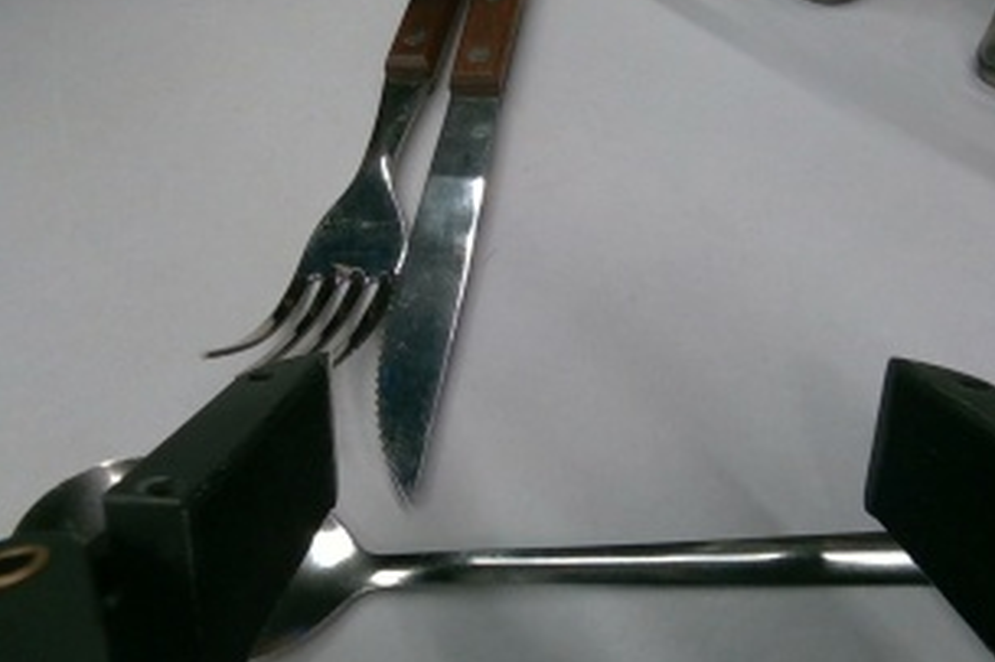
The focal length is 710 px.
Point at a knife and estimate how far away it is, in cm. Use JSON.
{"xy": [422, 311], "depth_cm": 14.4}
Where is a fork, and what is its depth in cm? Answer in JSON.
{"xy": [331, 301], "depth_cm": 14.9}
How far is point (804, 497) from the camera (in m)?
0.119
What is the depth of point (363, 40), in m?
0.208
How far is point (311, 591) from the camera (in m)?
0.116
